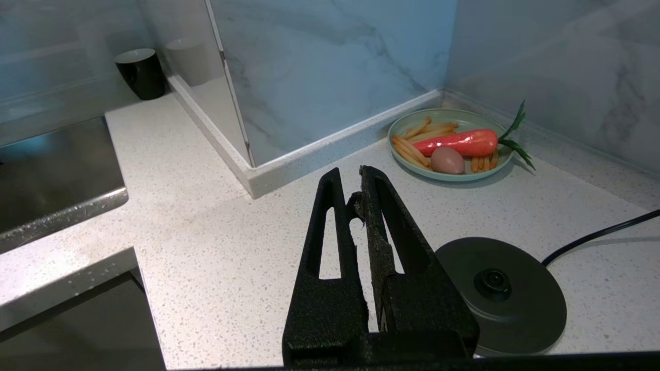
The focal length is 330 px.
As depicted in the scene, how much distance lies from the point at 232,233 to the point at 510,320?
349 mm

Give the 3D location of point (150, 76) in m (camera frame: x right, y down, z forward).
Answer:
(-0.414, -0.255, 0.764)

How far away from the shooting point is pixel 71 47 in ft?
2.52

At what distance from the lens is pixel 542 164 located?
52.3 cm

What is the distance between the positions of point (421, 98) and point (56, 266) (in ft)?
2.07

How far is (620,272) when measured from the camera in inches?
14.81

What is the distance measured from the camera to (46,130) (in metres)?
0.74

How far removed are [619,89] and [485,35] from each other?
208mm

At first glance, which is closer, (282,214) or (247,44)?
(247,44)

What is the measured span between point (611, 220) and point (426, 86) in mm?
356

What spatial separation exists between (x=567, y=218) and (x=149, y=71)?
2.801ft

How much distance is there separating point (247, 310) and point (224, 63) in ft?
0.95

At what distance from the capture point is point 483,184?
0.50m

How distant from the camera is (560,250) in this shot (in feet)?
1.30

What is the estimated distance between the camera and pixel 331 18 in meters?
0.44

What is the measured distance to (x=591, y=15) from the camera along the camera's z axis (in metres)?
0.42

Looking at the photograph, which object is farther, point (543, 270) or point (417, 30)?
point (417, 30)

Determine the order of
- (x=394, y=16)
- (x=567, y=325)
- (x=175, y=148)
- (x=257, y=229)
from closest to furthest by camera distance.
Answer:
(x=567, y=325) < (x=257, y=229) < (x=394, y=16) < (x=175, y=148)

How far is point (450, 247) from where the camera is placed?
402 mm

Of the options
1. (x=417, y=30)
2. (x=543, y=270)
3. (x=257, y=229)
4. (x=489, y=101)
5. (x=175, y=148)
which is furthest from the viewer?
(x=175, y=148)

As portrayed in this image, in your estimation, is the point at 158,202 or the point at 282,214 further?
the point at 158,202

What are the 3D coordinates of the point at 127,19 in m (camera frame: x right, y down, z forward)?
(-0.490, -0.405, 0.801)

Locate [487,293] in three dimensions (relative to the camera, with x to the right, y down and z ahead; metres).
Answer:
(0.164, 0.112, 0.344)
